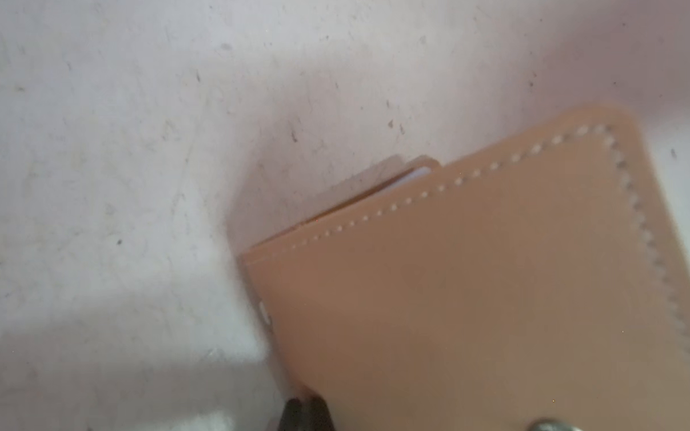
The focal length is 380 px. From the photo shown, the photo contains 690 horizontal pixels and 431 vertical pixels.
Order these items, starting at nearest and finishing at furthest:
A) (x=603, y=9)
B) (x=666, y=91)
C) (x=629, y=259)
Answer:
1. (x=629, y=259)
2. (x=603, y=9)
3. (x=666, y=91)

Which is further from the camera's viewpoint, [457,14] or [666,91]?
[666,91]

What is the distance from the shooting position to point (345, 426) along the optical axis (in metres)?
0.10

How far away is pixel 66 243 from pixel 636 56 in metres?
0.29

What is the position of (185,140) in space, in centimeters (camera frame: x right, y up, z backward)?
(-4.1, 1.8, -9.3)

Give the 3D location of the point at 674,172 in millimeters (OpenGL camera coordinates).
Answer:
(188, 23, -244)

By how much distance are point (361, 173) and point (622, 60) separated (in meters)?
0.19

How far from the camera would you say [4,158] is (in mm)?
73

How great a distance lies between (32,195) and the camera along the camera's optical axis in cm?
7.5

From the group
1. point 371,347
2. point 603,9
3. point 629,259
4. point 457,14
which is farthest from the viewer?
point 603,9

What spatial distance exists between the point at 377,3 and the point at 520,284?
0.10 m

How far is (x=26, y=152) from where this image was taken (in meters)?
0.07

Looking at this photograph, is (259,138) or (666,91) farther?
(666,91)

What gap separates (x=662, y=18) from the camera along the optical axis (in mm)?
264

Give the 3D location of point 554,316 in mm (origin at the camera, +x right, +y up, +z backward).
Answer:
(34, -16, -69)

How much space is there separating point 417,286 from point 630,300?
0.03 m

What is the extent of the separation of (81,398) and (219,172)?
5.6cm

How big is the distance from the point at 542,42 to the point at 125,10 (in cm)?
17.7

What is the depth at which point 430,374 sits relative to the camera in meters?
0.08

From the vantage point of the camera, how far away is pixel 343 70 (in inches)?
4.81

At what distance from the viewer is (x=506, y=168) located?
6.4 centimetres

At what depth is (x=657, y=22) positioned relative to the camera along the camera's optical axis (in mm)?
259
